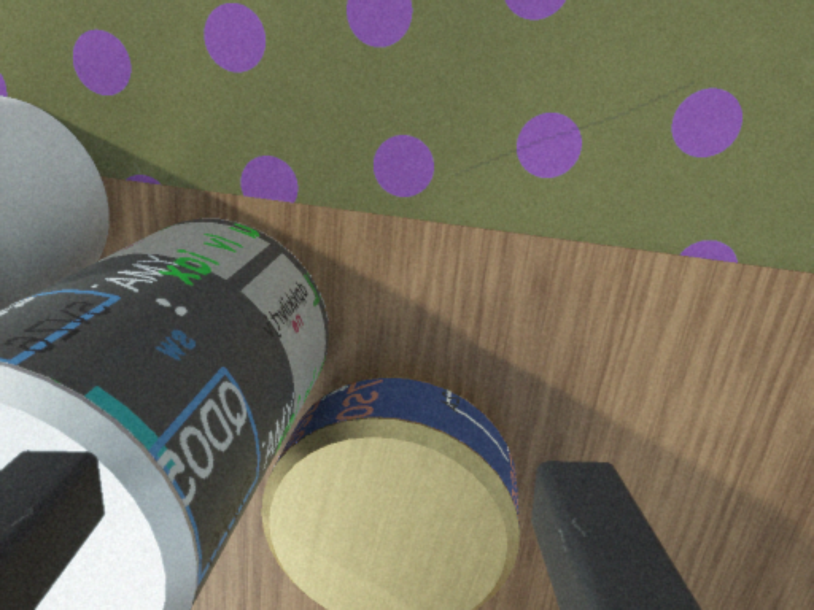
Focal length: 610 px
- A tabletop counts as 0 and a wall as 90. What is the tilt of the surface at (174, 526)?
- approx. 45°
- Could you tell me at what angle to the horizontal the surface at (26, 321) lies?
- approx. 90°
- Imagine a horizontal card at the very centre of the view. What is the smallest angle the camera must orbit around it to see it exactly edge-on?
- approx. 68°
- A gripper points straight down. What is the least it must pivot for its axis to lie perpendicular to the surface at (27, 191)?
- approx. 87°
